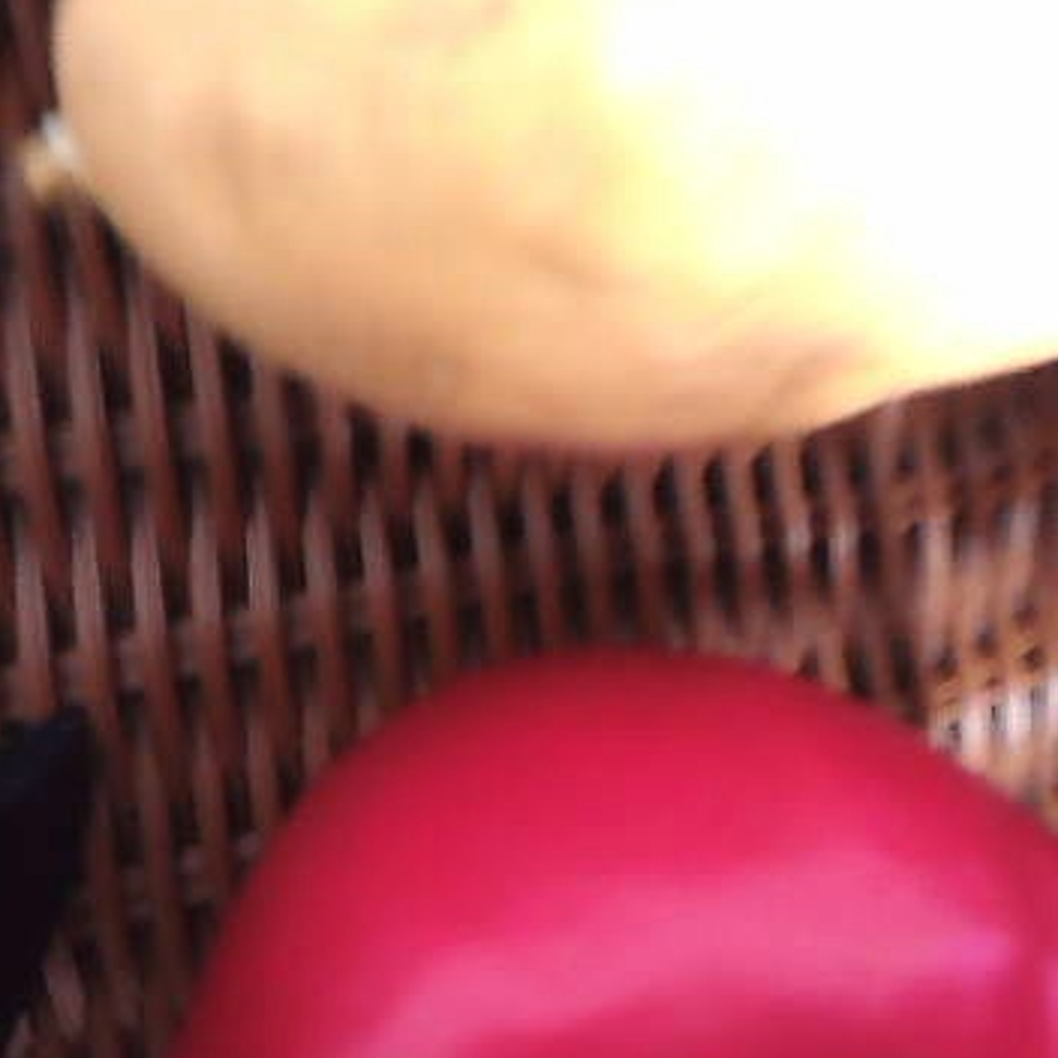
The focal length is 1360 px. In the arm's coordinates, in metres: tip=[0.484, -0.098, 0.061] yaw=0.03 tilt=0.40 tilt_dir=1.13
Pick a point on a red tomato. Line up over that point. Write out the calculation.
Red tomato: pixel (620, 897)
Spot straight below the gripper: (610, 747)
Error right in the picture ~ -0.008 m
Error up in the picture ~ 0.002 m
Picture right, in the arm's axes = (cos(yaw), sin(yaw)) = (cos(0.03), sin(0.03)) = (1.000, 0.030)
Picture up, in the arm's axes = (-sin(yaw), cos(yaw)) = (-0.030, 1.000)
Move = error right * picture right + error up * picture up = -0.008 * (1.000, 0.030) + 0.002 * (-0.030, 1.000) = (-0.008, 0.002) m
New position = tip + move = (0.484, -0.098) + (-0.008, 0.002) = (0.476, -0.096) m
Distance to move = sqrt((-0.008)**2 + 0.002**2) = 0.008 m
Lined up before moving (within 0.02 m)? 0.008 < 0.02, so yes
